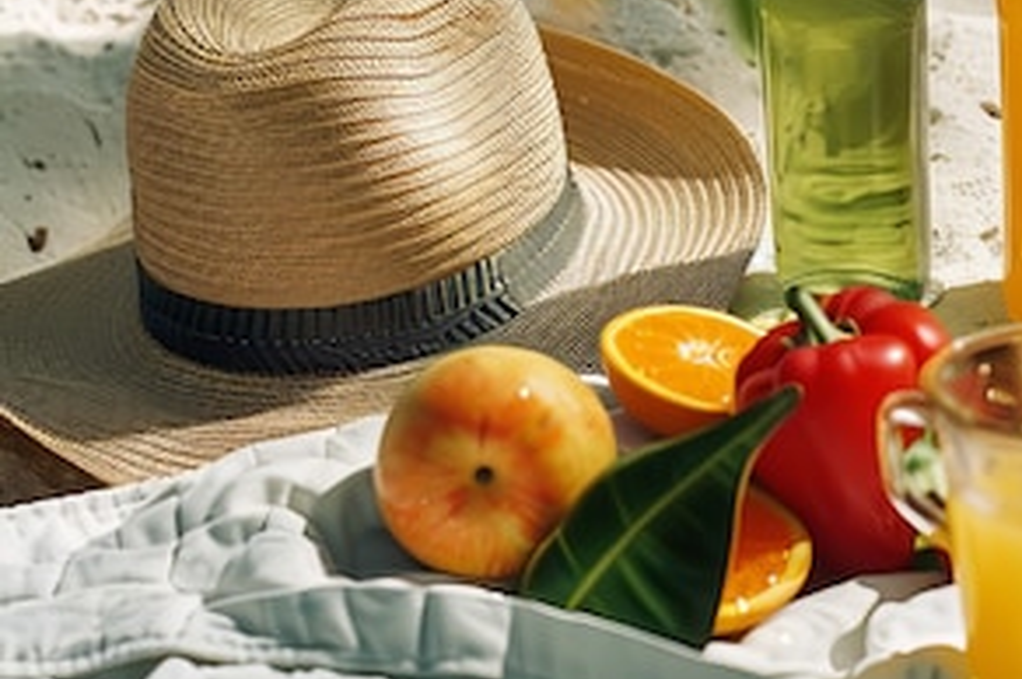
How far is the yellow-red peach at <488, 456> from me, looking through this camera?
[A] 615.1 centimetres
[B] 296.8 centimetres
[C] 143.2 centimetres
C
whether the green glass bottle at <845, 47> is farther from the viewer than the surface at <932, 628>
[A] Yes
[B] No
A
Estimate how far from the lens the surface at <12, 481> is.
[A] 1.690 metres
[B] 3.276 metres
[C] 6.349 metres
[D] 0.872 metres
A
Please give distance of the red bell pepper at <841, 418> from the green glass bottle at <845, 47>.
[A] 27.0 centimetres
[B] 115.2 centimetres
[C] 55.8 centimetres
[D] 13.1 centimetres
A
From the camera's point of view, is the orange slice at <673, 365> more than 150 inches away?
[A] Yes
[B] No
B
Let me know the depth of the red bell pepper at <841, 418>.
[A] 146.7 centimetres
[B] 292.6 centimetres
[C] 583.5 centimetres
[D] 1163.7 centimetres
A
